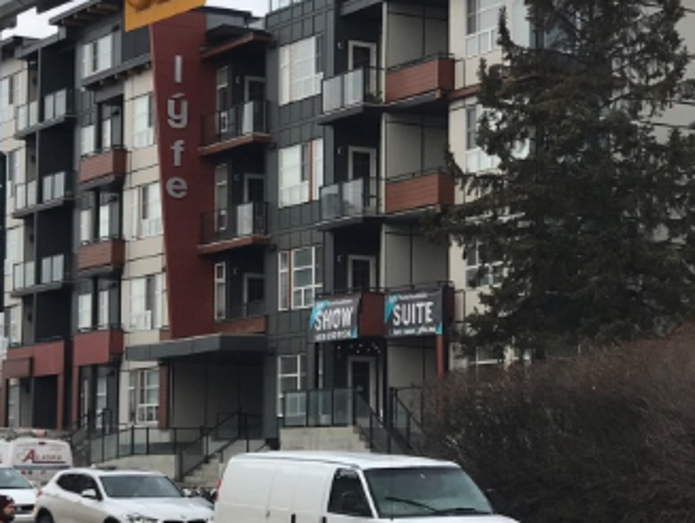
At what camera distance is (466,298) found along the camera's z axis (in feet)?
172

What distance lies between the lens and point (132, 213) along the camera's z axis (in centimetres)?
6854

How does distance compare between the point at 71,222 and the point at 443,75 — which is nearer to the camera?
the point at 443,75

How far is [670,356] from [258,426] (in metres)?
30.9

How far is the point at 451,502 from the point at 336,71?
34988 millimetres

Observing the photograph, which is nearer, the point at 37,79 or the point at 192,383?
the point at 192,383

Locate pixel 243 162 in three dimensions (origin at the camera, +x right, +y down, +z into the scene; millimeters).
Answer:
(-3357, -3187, 63688)

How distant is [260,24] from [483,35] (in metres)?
14.0

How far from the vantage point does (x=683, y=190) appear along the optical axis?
45.5m

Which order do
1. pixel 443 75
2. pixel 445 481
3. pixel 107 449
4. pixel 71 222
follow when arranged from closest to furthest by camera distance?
1. pixel 445 481
2. pixel 443 75
3. pixel 107 449
4. pixel 71 222

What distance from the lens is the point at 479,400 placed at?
38935 millimetres

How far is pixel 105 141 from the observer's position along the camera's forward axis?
71.1m

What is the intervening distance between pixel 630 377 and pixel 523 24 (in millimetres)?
17859

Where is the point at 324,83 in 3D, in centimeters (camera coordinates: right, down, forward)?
(-68, -520, 5792)

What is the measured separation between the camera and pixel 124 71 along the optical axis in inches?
2687

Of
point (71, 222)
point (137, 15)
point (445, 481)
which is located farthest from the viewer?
point (71, 222)

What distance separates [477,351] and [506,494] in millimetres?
9424

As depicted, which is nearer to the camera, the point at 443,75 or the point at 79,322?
the point at 443,75

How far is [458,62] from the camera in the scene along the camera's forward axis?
53210mm

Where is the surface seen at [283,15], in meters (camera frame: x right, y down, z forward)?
(-1.97, -7.60, 61.03)

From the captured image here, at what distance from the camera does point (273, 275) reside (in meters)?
61.3

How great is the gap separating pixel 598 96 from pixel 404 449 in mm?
9365

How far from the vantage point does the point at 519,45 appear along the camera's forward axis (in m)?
47.4
